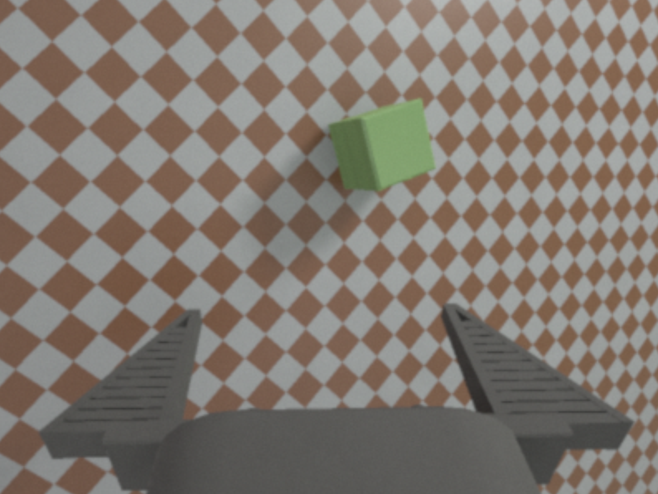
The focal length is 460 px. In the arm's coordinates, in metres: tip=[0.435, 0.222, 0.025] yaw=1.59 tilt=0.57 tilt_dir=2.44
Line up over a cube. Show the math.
Cube: pixel (383, 146)
Spot straight below the gripper: (266, 278)
Gap right in the image ~ 0.039 m
Gap up in the image ~ 0.052 m
Image right, in the arm's axes = (cos(yaw), sin(yaw)) = (cos(1.59), sin(1.59)) = (-0.019, 1.000)
Image up, in the arm's axes = (-sin(yaw), cos(yaw)) = (-1.000, -0.019)
Move = gap right * image right + gap up * image up = 0.039 * (-0.019, 1.000) + 0.052 * (-1.000, -0.019) = (-0.053, 0.038) m
Goal = tip + move = (0.435, 0.222) + (-0.053, 0.038) = (0.382, 0.260) m
Length of the move = sqrt((-0.053)**2 + 0.038**2) = 0.065 m
Lined up before moving (within 0.02 m)? 0.065 >= 0.02, so no
